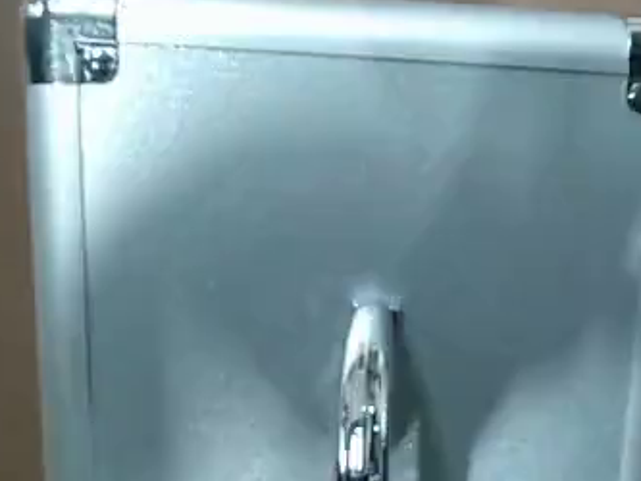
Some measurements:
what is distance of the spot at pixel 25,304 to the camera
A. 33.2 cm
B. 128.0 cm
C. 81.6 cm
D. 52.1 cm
A
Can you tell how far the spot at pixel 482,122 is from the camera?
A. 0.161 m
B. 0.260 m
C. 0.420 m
A
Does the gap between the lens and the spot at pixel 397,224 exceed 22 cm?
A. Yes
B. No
B
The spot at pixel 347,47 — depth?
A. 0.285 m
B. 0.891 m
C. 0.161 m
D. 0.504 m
C
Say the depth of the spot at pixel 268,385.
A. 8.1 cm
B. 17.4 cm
B
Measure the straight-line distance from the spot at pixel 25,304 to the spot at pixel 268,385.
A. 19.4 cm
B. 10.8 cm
A
